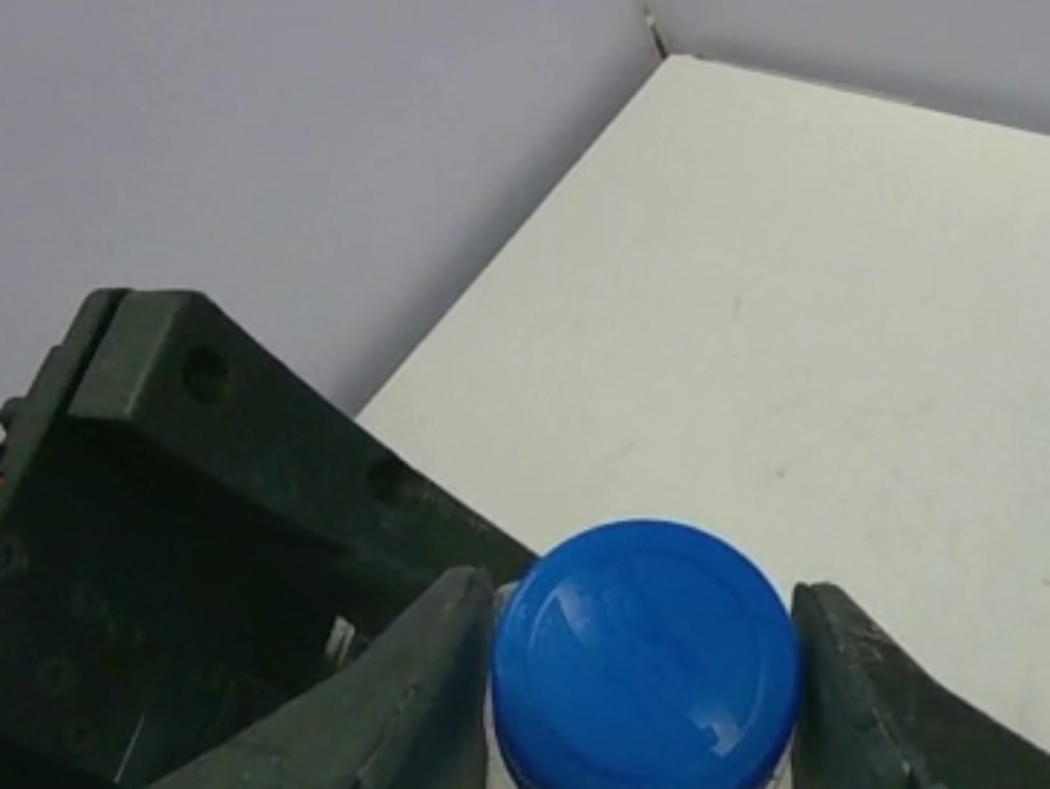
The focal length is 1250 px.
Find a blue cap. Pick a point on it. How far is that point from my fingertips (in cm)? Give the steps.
Where the fingertips would meet: at (638, 598), depth ≈ 14.9 cm
Blue cap: at (642, 634), depth ≈ 11.6 cm
Ahead = object depth - fingertip depth = 11.6 - 14.9 = -3.3 cm
Right of the fingertips ≈ 0.1 cm
Down from the fingertips ≈ -0.1 cm
Straight-line distance = √(ahead² + right² + down²) = √((-3.3)² + 0.1² + (-0.1)²) = 3.3 cm
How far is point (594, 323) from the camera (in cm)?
80.3
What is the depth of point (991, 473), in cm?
64.8
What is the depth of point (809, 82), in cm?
87.4
